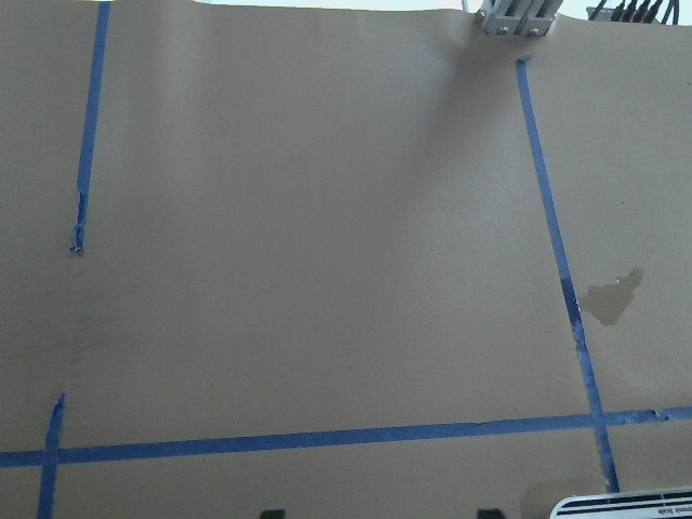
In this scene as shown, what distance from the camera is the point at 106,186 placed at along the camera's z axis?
410mm

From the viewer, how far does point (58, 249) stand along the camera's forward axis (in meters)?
0.388

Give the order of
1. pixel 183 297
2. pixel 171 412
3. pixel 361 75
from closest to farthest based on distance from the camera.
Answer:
pixel 171 412 < pixel 183 297 < pixel 361 75

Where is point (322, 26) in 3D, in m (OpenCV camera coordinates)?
(-0.023, -0.230, 0.489)

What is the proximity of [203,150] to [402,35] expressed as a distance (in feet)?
0.753

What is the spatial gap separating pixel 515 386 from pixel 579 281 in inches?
4.37

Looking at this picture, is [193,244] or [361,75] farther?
[361,75]

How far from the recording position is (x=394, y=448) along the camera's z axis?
0.368 m

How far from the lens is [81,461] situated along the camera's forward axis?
342 mm

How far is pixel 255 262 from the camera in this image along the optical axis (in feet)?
1.323

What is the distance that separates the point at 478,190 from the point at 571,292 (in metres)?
0.117

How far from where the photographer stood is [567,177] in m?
0.464

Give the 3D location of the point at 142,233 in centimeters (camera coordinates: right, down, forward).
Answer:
(-16.3, -2.3, 40.0)

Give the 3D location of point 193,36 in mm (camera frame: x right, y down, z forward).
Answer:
(-143, -211, 468)

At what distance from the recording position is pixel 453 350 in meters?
0.397

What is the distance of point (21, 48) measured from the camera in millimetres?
443

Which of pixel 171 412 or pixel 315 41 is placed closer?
pixel 171 412

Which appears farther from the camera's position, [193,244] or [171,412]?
[193,244]

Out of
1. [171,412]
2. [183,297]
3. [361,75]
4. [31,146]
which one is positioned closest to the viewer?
[171,412]

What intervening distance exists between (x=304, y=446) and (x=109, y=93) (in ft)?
1.113

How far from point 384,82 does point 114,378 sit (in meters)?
0.344

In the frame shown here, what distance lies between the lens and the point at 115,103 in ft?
1.430

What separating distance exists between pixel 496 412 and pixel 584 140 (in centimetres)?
27.4
